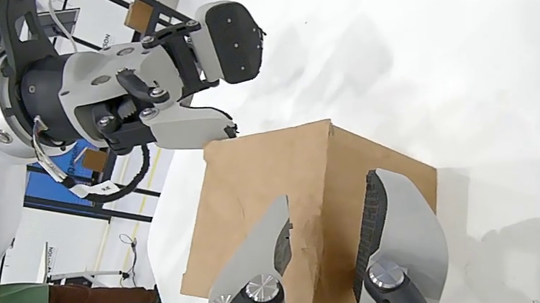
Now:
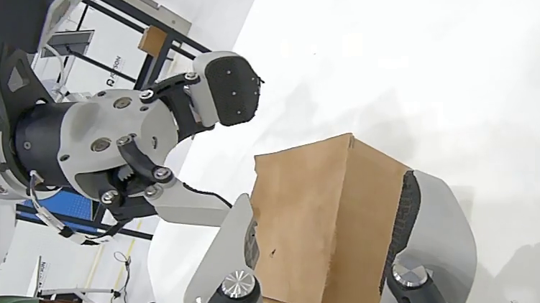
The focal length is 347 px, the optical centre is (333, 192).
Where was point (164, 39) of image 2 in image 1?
[150, 13]
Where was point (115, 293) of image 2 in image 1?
[123, 274]
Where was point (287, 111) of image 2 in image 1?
[278, 88]
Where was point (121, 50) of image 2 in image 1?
[109, 28]
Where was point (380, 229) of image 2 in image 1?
hidden
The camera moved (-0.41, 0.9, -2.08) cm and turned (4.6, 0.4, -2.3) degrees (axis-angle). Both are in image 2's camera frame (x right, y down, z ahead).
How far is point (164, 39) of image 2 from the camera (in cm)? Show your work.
Same point in image 1: (150, 13)
Lens distortion: small
Without the rotation = (150, 13) rotated by (-4.6, -0.4, 2.3) degrees = (160, 39)
Parallax in x = 160 − 164 = -4 px, too small to triangulate
Depth by eye ≈ 117.2 cm
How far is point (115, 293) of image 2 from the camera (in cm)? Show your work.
Same point in image 1: (123, 274)
Lens distortion: small
Without the rotation = (123, 274) rotated by (-4.6, -0.4, 2.3) degrees = (111, 296)
Parallax in x = 111 − 115 = -4 px, too small to triangulate
Depth by eye ≈ 271.7 cm
